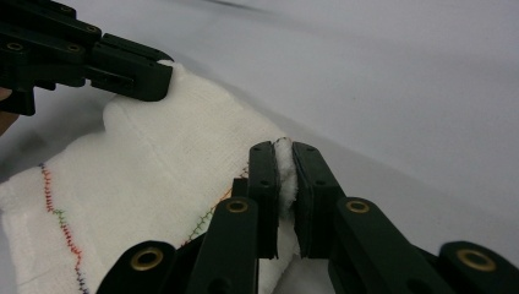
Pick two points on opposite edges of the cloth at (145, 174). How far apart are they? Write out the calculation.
Real span ≈ 13.3 cm
Edge pixels: (16, 273), (239, 103)
Apparent span = √((239 - 16)² + (273 - 103)²) = 280 px
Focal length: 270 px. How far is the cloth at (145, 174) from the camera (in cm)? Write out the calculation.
Distance from the camera = focal length · real span / apparent span = 270 · 13.3 / 280 = 12.8 cm
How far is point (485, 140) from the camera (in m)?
0.108
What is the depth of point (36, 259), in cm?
12.2
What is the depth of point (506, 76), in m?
0.119
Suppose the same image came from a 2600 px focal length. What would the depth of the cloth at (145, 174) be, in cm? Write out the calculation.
Distance from the camera = focal length · real span / apparent span = 2600 · 13.3 / 280 = 123.5 cm
